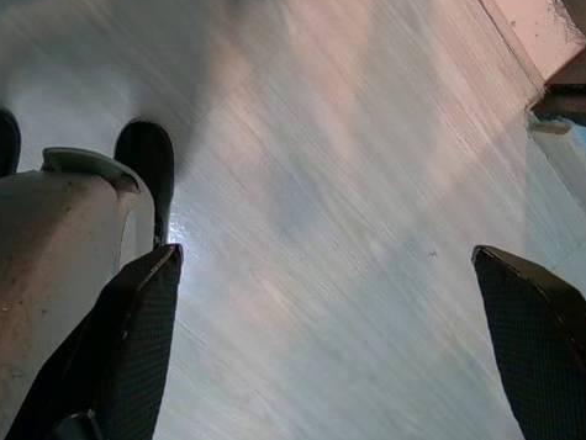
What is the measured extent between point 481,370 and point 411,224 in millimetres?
278

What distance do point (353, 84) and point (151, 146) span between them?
10.18 inches

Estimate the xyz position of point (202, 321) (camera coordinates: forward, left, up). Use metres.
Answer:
(0.661, 0.118, -0.132)

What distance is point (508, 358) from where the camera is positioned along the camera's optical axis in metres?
0.10

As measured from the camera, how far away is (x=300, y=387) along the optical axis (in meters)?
0.72

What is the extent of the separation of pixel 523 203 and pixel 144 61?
55.4cm

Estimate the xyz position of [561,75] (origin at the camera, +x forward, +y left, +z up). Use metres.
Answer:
(0.658, -0.359, 0.193)

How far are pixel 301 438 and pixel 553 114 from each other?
57.2cm

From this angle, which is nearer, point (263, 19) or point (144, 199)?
point (144, 199)

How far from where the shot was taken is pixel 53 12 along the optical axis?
0.53m

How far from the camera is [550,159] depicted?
70.7cm

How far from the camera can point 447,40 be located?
2.065 ft

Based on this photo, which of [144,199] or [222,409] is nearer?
[144,199]

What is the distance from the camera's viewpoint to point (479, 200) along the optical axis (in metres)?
0.71

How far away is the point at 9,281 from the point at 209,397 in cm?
61.3

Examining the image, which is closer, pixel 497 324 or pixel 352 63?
pixel 497 324

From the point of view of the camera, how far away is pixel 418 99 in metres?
0.64

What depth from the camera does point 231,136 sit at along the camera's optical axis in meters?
0.60

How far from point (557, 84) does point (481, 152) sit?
13.0cm

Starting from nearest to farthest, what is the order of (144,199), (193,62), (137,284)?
(137,284), (144,199), (193,62)

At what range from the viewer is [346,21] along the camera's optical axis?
0.60 metres

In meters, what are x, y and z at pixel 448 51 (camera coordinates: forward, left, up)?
(0.634, -0.200, 0.219)

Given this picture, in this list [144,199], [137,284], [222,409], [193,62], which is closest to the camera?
[137,284]
